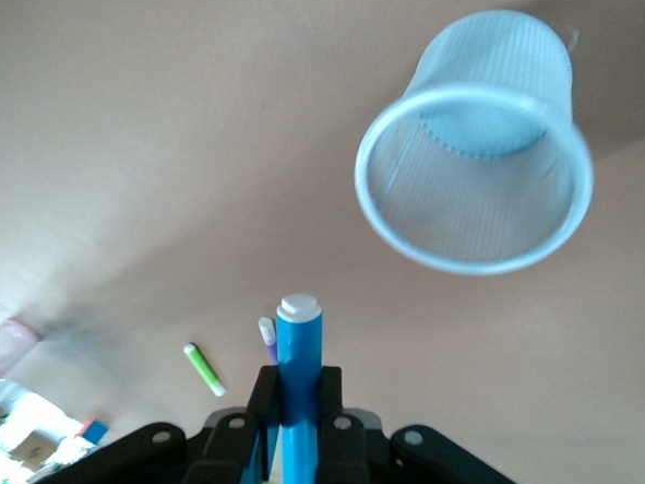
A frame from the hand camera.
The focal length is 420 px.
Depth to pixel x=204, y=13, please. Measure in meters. Approximately 0.261m.
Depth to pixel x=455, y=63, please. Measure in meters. Approximately 0.161m.
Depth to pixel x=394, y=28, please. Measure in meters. Approximately 0.225m.
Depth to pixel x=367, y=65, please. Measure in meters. Approximately 0.245m.
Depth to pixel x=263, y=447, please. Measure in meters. Approximately 0.128m.
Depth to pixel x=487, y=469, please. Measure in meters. Approximately 0.098m.
